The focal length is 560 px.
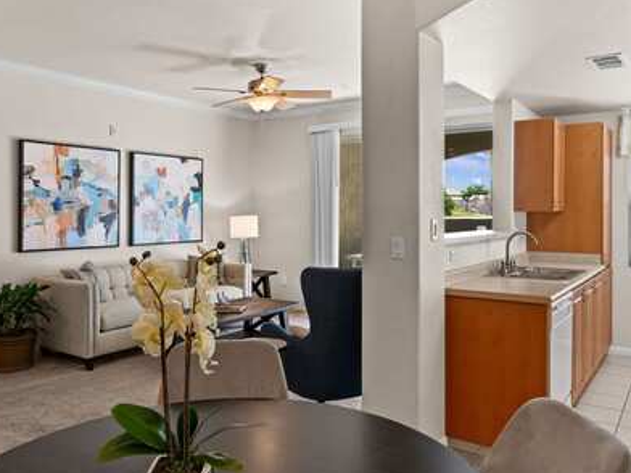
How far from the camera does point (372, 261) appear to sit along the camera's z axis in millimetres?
2903

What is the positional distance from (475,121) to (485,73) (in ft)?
6.70

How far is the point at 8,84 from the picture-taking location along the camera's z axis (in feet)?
16.9

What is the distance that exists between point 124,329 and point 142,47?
2.38 metres

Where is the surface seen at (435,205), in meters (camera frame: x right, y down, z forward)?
(0.63, -0.16, 2.85)

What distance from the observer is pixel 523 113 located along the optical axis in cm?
480

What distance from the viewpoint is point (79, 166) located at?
559 centimetres

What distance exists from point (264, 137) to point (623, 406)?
5299 millimetres

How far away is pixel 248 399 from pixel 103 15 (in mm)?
3143

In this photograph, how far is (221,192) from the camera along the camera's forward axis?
23.2ft

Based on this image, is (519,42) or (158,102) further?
(158,102)

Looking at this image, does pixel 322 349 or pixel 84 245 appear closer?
pixel 322 349

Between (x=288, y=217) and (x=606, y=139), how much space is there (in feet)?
12.7

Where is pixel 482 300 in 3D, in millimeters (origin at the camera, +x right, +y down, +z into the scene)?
(906, 346, 2934)

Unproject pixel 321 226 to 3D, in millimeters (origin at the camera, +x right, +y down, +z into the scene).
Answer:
(85, -122, 6804)

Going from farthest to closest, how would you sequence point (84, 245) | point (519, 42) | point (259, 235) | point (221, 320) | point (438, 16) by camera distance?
point (259, 235), point (84, 245), point (221, 320), point (519, 42), point (438, 16)

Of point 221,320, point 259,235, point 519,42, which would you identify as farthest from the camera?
point 259,235

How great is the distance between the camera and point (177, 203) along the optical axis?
21.2 ft

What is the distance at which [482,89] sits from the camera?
4.14 meters

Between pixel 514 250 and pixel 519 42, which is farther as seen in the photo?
pixel 514 250

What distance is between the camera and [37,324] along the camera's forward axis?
5144 mm

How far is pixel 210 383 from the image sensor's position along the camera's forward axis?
182 cm

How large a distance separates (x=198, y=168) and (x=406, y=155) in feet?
14.4
